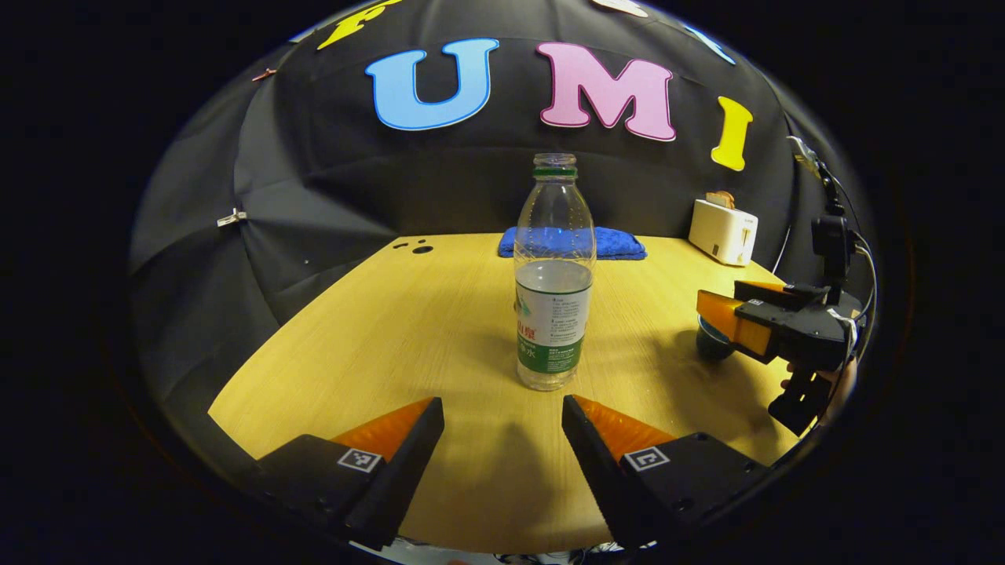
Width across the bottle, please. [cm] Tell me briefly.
Maybe 5.3 centimetres.
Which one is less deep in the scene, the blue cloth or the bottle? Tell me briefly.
The bottle is in front.
